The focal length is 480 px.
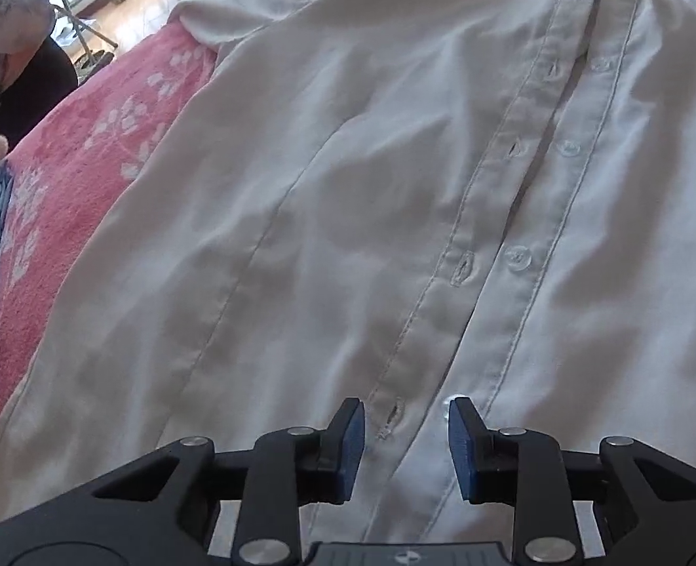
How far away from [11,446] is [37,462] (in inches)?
1.14

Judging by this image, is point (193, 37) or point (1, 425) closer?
point (1, 425)

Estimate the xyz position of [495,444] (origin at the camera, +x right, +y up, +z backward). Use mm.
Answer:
(30, -33, -94)

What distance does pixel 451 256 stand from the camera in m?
0.19

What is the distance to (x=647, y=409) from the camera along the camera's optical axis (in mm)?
133

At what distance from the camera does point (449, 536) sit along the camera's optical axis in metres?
0.14

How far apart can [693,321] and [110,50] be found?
2.30 metres

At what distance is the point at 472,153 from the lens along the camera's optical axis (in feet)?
0.69

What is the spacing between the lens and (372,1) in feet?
0.94

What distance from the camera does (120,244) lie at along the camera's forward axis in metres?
0.24

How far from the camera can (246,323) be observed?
8.18 inches

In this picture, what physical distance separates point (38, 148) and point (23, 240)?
0.12 m

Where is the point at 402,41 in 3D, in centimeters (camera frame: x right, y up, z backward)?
(3.0, 14.7, -27.1)

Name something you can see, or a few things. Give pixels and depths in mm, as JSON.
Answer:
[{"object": "bed", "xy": [105, 132], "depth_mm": 345}, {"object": "white shirt", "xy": [478, 184], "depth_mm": 202}]

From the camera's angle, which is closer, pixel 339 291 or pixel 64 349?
pixel 339 291

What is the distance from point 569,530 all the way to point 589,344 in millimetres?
114

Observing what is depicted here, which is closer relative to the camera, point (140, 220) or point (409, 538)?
point (409, 538)

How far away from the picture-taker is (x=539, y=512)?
64 millimetres
